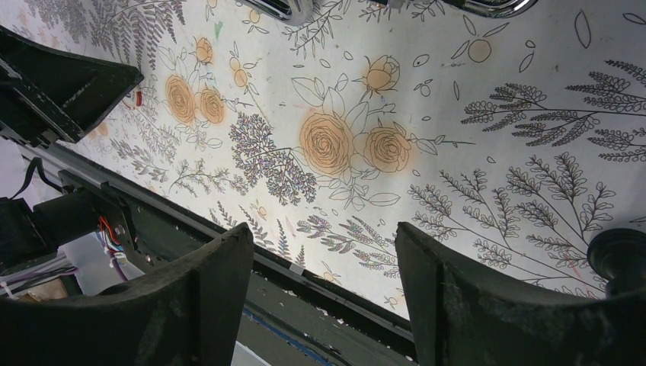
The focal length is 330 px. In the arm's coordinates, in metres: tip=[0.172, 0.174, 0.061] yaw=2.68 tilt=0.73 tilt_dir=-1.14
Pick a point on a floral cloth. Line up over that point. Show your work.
Floral cloth: at (436, 117)
Where the gripper would land: (382, 183)
Error right in the picture ≈ 0.026 m
Error up in the picture ≈ 0.042 m
Picture right, in the arm's axes = (cos(yaw), sin(yaw)) = (cos(2.68), sin(2.68)) = (-0.895, 0.445)
Picture up, in the arm's axes = (-sin(yaw), cos(yaw)) = (-0.445, -0.895)
Move = error right * picture right + error up * picture up = 0.026 * (-0.895, 0.445) + 0.042 * (-0.445, -0.895) = (-0.042, -0.026) m
Target = tip + move = (0.172, 0.174) + (-0.042, -0.026) = (0.130, 0.148) m
Length of the move = sqrt((-0.042)^2 + (-0.026)^2) = 0.049 m
Lined up before the move (within 0.02 m)? 0.049 >= 0.02, so no
